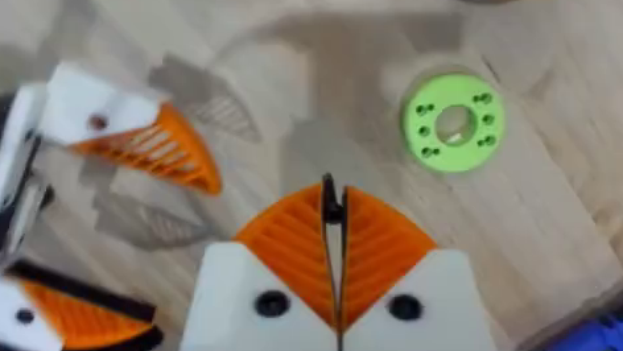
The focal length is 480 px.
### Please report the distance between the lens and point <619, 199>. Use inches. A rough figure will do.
18 inches from the camera.

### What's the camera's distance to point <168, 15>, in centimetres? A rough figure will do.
I'd say 41 centimetres.

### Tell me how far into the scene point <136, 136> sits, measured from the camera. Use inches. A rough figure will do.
It's roughly 10 inches from the lens.

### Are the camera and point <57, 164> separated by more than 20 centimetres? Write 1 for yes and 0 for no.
1

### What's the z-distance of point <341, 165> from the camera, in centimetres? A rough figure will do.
I'd say 45 centimetres.

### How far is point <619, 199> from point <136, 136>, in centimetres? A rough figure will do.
About 45 centimetres.

